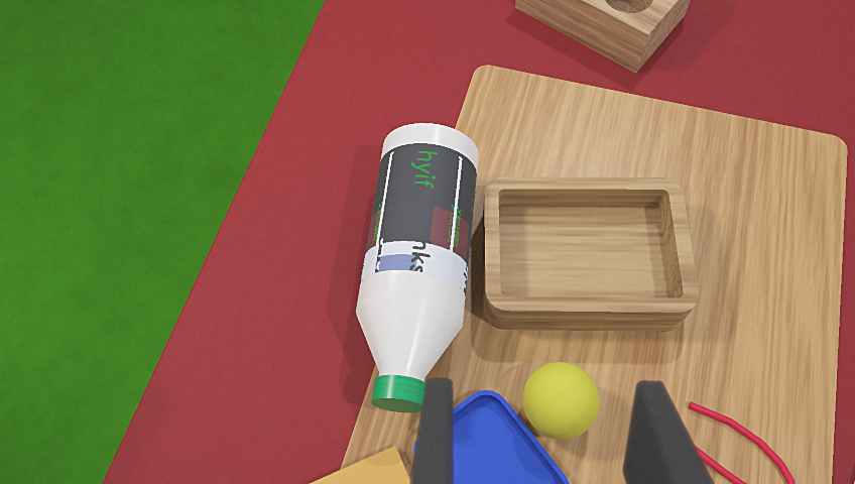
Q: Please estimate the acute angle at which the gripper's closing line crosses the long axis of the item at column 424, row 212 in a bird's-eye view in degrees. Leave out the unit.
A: 85
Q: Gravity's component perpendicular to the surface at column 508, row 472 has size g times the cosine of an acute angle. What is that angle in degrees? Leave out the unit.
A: 0
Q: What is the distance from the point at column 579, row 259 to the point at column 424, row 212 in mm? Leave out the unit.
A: 111
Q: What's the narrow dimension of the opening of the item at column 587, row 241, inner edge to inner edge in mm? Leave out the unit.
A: 74
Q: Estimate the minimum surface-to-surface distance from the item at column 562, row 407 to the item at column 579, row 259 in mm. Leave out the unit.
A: 28
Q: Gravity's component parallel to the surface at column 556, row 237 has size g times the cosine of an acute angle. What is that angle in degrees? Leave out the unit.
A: 90
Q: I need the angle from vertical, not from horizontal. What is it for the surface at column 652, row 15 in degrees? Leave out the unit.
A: 90
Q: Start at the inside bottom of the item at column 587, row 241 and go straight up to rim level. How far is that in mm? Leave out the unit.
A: 23
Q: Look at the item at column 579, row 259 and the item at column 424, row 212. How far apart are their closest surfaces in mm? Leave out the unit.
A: 6
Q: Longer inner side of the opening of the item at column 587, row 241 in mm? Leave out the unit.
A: 107
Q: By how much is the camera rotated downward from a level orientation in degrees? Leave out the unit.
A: 63
